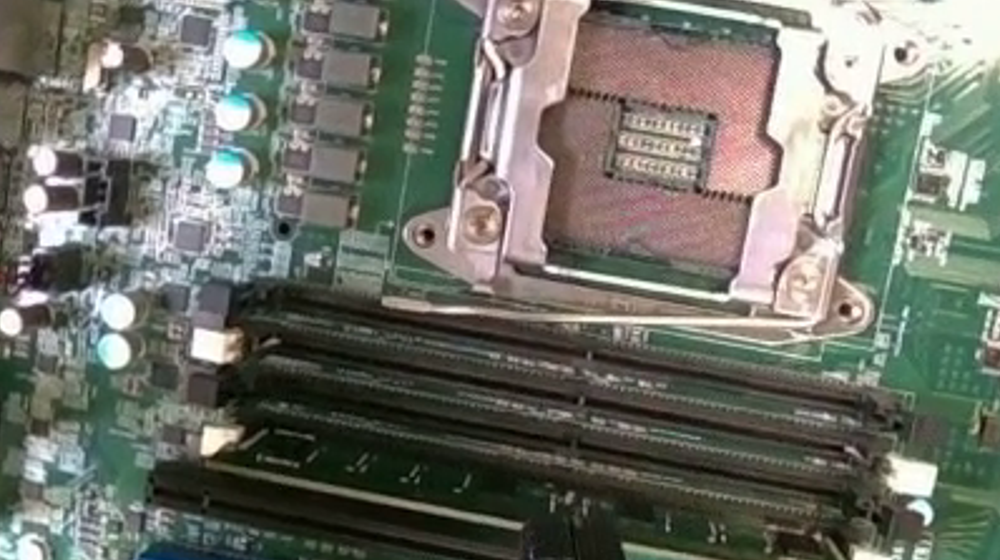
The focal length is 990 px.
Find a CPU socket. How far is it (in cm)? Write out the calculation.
Location: (669, 114)
Endpoints: (471, 104), (858, 165)
Apparent span = √((858 - 471)² + (165 - 104)²) = 392 px
Physical span ≈ 8.2 cm
Depth = focal length · physical span / apparent span = 990 · 8.2 / 392 = 20.7 cm
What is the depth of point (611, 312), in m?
0.214
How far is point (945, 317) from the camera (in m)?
0.210
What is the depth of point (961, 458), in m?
0.214
